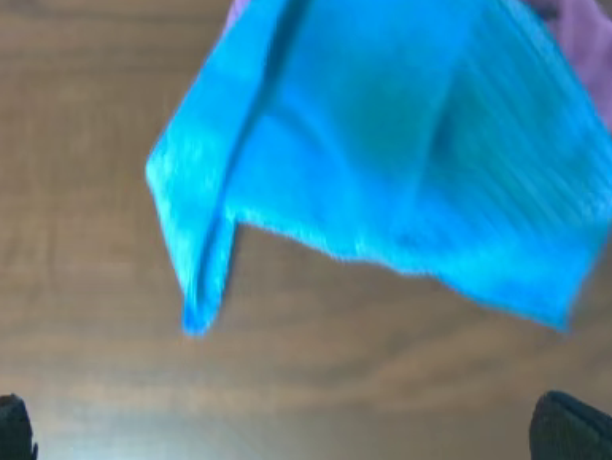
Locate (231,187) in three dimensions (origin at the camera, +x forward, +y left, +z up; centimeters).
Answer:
(25.5, 3.7, 2.1)

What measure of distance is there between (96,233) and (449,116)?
0.192 meters

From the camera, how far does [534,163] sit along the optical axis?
25.6 cm

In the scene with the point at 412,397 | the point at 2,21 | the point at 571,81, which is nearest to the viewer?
the point at 571,81

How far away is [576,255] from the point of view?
0.910 ft

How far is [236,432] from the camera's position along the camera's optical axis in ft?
0.861

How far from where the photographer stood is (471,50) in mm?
255

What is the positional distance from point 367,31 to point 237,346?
0.575ft

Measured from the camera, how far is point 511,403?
27.0 cm

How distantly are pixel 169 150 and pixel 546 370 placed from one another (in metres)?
0.223

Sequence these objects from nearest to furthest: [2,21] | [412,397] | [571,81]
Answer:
[571,81] → [412,397] → [2,21]

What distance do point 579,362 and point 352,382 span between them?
119 mm

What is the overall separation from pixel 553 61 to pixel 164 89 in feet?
0.654

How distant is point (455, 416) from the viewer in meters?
0.268

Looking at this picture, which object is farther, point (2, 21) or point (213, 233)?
point (2, 21)

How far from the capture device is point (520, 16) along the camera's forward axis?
0.252 metres

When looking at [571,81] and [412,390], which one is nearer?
[571,81]

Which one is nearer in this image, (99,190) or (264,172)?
(264,172)

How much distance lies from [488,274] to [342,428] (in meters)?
0.110

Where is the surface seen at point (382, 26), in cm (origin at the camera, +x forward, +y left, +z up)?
(26.6, -3.8, 10.2)

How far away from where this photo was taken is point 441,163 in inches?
10.02

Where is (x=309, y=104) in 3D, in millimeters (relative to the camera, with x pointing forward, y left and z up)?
(263, -1, 63)

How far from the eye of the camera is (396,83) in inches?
10.28
